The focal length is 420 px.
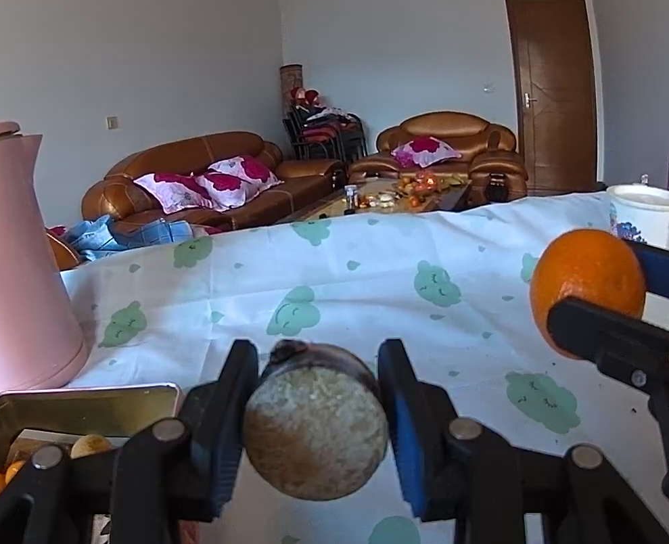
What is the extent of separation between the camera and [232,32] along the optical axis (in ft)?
11.514

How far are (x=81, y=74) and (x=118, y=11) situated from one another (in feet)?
2.056

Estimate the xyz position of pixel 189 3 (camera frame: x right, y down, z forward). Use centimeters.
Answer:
(-127.1, -237.1, 293.9)

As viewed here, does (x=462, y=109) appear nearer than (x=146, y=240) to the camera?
No

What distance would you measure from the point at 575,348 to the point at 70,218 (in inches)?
111.23

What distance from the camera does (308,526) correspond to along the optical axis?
0.179 m

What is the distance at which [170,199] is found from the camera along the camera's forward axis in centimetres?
228.3

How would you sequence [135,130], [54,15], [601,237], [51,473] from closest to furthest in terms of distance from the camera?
[51,473]
[601,237]
[54,15]
[135,130]

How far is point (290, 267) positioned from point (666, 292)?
34.9 centimetres

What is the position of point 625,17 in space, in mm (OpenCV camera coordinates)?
(2502, -2073, 2341)

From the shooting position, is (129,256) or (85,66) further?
(85,66)

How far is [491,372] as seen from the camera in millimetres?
280

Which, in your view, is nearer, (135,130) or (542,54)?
(135,130)

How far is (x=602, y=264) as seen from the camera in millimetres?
119

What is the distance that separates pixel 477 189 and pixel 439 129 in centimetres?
93.4

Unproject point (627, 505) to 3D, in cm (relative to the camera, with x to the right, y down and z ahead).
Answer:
(5.4, 4.4, 5.2)

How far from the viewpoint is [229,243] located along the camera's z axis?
0.438m

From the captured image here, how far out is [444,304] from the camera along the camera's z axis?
38.1cm

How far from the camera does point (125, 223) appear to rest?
208.9 centimetres

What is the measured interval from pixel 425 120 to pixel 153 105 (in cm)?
247.2

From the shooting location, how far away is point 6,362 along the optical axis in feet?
0.844

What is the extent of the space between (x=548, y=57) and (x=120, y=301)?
4.430 m

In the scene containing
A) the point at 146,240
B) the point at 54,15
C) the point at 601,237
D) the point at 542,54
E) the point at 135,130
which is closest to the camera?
the point at 601,237
